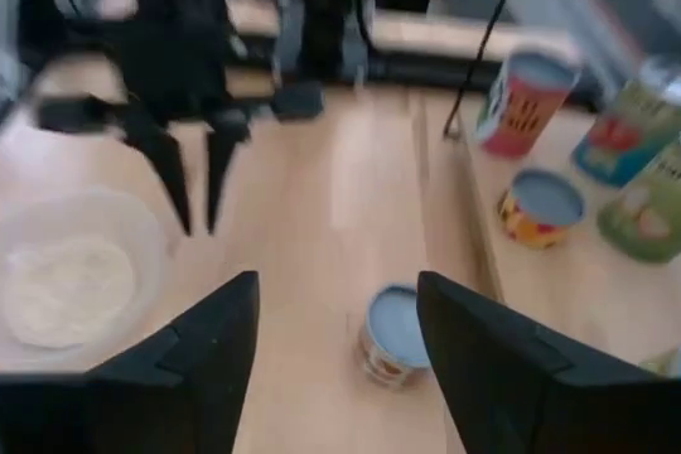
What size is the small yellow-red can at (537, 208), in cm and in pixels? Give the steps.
Physical size ~ 5.5 cm
Endpoints: (512, 186), (565, 232)
Apparent size = sqrt((565 - 512)**2 + (232 - 186)**2) = 70 px
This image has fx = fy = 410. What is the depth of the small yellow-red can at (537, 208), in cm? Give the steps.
Depth = focal length * physical size / apparent size = 410 * 5.5 / 70 = 32.2 cm
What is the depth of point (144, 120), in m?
0.256
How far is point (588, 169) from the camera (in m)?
0.402
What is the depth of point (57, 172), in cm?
42.3
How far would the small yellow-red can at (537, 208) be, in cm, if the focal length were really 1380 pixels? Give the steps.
Depth = focal length * physical size / apparent size = 1380 * 5.5 / 70 = 108.4 cm
